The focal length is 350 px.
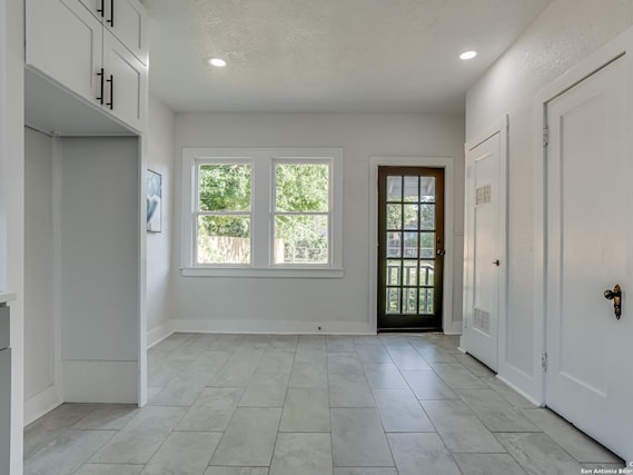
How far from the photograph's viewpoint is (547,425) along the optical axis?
7.00ft

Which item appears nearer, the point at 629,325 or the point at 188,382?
the point at 629,325

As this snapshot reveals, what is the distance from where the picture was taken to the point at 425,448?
189cm

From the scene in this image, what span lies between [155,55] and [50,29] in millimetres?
1593

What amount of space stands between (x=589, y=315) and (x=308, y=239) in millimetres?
2999

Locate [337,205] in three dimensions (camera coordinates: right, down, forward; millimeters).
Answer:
(264, -401, 4357)

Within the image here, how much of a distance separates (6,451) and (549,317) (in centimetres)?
285

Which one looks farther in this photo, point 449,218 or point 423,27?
point 449,218

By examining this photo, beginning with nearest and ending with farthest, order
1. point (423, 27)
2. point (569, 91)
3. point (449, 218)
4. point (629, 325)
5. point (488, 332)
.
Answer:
1. point (629, 325)
2. point (569, 91)
3. point (423, 27)
4. point (488, 332)
5. point (449, 218)

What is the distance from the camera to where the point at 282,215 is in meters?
4.43

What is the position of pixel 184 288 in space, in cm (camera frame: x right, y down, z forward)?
(-165, 64, 440)

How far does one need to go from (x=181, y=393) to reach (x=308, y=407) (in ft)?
3.21

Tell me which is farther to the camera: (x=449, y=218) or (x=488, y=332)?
(x=449, y=218)

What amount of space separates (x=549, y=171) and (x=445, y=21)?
4.22 feet

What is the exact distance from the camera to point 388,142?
4.36m

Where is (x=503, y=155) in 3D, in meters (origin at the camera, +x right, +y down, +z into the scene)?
(1.55, -0.68, 2.89)

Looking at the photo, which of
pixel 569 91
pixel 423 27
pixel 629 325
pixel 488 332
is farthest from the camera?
pixel 488 332

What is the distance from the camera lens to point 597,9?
6.33 ft

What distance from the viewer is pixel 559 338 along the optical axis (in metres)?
2.23

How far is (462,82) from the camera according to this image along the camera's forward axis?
3501 millimetres

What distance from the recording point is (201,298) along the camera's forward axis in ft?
14.4

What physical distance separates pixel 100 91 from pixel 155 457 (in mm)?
1972

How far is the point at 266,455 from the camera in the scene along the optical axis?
1.84 metres
